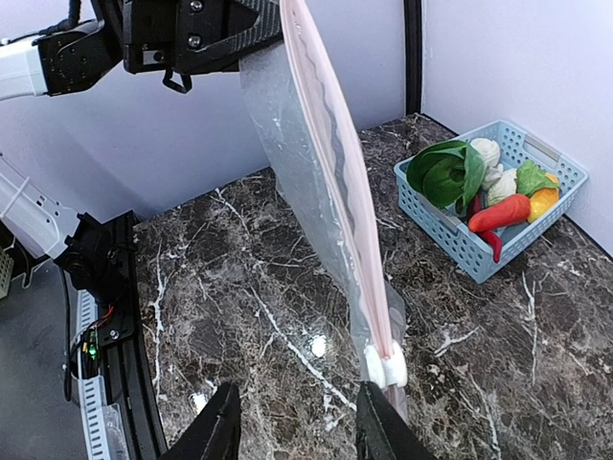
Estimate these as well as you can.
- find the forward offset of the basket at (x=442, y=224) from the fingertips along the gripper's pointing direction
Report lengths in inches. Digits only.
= 12.6
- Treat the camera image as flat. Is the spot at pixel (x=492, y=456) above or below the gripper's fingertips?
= below
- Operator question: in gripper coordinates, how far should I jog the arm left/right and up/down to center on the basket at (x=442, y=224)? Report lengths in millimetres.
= right 196, down 86
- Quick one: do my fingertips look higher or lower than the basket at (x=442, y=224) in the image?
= lower
